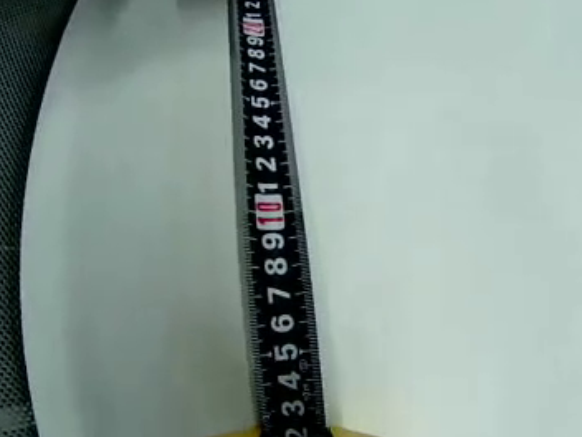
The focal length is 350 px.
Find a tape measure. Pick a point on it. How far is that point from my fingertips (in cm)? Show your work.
Where the fingertips would meet: pixel (300, 426), depth ≈ 12.5 cm
Tape measure: pixel (273, 255), depth ≈ 12.5 cm
Forward = object depth − fingertip depth = 12.5 − 12.5 = 0.0 cm
Right of the fingertips ≈ -1.0 cm
Down from the fingertips ≈ -6.5 cm
Distance = √(forward² + right² + down²) = √(0.0² + (-1.0)² + (-6.5)²) = 6.6 cm
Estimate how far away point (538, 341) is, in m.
0.12
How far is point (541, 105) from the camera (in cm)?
13.6
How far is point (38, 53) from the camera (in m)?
0.17
